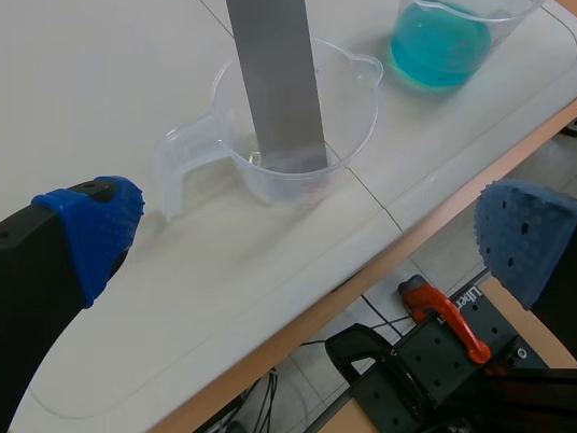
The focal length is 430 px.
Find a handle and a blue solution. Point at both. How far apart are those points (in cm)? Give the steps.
Handle: pixel (191, 147), depth ≈ 29.7 cm
Blue solution: pixel (439, 47), depth ≈ 31.0 cm
Difference in the image plane ≈ 19.5 cm
Depth difference = 31.0 - 29.7 = 1.3 cm
Straight-line distance = √(difference in the image plane² + depth difference²) = √(19.5² + 1.3²) = 19.5 cm
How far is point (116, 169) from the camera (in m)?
0.31
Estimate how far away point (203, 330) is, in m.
0.26
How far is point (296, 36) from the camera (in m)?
0.25
